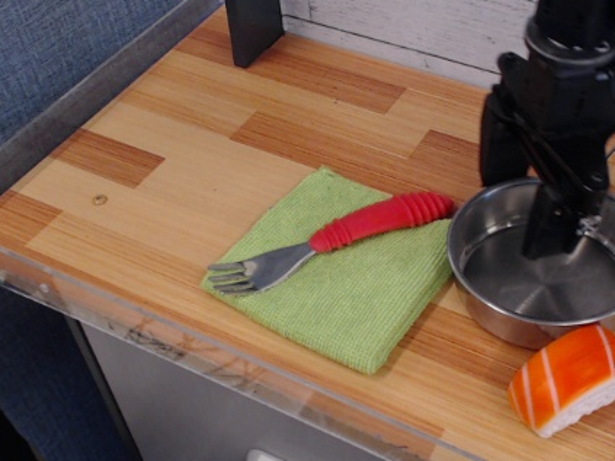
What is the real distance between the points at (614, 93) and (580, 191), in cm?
4.6
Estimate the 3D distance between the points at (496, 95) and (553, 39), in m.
0.073
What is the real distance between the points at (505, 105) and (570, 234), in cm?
7.2
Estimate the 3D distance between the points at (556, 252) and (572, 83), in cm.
9.2
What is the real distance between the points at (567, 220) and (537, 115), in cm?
5.0
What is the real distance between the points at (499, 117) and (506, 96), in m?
0.011
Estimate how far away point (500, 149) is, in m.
0.457
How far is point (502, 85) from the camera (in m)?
0.451
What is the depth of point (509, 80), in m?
0.428
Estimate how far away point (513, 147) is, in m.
0.459
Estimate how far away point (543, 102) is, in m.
0.392
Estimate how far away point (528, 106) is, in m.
0.407
